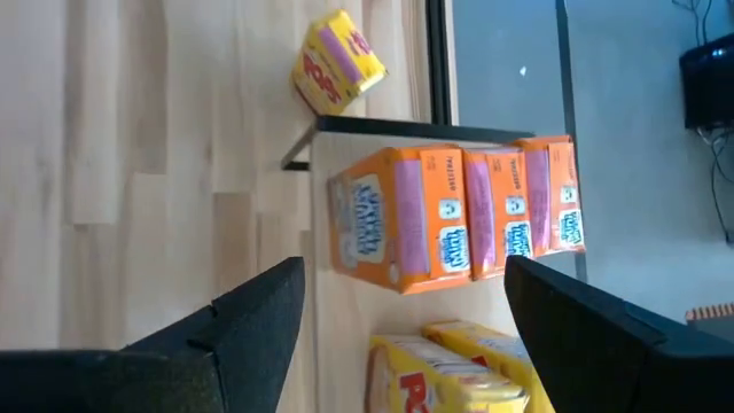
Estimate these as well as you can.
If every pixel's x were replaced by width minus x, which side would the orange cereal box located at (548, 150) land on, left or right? left
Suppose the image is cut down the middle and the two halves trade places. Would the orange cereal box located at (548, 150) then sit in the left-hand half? yes
